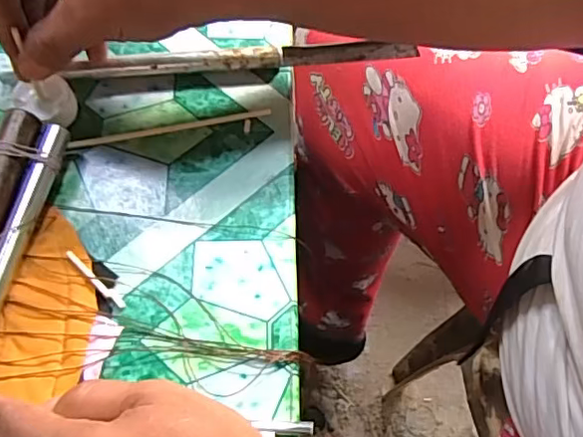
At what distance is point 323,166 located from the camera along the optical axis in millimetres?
517

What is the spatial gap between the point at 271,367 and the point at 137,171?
0.135 metres

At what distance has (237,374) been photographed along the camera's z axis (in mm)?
283

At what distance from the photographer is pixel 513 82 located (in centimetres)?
42.2

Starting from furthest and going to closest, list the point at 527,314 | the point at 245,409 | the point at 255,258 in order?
the point at 527,314 > the point at 255,258 > the point at 245,409

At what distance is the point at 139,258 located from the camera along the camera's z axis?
0.312 meters

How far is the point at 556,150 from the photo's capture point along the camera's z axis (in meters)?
0.402

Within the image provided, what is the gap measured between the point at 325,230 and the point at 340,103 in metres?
0.154

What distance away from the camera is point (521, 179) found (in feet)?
1.340

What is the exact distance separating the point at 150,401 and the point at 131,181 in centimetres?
13.7

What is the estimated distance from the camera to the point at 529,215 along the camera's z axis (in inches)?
16.03

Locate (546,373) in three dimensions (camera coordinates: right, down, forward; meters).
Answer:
(0.157, 0.095, 0.328)

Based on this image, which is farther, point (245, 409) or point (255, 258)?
point (255, 258)

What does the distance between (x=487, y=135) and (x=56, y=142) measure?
28.6cm

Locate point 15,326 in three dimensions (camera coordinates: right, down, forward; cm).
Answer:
(-13.2, 5.3, 29.2)

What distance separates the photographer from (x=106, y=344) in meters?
0.287

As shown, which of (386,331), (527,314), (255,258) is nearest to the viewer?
(255,258)

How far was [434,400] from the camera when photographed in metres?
0.839

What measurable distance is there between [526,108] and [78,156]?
1.003 feet

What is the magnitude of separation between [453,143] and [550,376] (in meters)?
0.189

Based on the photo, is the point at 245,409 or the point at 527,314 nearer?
the point at 245,409

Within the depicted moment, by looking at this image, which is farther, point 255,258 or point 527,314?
point 527,314

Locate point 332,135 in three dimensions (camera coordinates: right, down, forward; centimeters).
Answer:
(3.7, -6.8, 48.8)
